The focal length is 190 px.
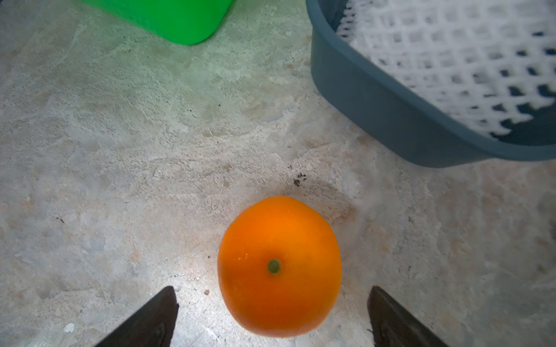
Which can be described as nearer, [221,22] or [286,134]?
[286,134]

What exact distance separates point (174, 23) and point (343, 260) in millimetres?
225

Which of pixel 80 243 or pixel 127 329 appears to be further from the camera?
pixel 80 243

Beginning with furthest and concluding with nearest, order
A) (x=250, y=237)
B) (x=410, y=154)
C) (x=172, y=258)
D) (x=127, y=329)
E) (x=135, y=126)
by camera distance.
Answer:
(x=135, y=126), (x=172, y=258), (x=410, y=154), (x=250, y=237), (x=127, y=329)

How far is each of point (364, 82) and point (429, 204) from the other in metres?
0.11

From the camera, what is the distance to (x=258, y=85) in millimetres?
180

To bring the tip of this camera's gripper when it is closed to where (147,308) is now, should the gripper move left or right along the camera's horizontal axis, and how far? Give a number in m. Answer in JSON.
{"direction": "left", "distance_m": 0.048}

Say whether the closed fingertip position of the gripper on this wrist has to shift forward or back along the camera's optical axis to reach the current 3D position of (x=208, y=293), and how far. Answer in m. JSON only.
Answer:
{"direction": "forward", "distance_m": 0.062}

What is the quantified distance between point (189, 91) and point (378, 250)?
20.9 centimetres

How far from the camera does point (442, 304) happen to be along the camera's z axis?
14.0 cm

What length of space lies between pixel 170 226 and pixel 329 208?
0.14 m

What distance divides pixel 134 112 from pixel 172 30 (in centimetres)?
7.8

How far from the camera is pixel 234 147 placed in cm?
17.3

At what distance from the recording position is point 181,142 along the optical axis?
0.18 meters

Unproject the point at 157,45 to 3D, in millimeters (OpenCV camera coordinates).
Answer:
(-112, -130, 197)

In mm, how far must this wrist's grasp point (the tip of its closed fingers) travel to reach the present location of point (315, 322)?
31

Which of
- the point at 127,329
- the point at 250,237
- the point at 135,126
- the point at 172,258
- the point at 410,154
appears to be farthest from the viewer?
the point at 135,126

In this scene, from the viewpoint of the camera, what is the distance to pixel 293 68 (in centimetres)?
17.9

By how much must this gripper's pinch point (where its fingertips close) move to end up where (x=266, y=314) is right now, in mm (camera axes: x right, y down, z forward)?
(-2, 11, 4)

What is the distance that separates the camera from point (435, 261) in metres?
0.14

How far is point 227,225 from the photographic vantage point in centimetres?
16.4

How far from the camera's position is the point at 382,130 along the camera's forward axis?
0.13 meters

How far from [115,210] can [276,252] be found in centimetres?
16.1

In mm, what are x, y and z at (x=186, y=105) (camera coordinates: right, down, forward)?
(-78, -69, 184)

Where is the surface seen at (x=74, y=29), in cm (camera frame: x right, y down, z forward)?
(-21.0, -15.7, 21.1)

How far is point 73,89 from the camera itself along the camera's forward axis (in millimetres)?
199

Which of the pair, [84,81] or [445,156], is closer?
[445,156]
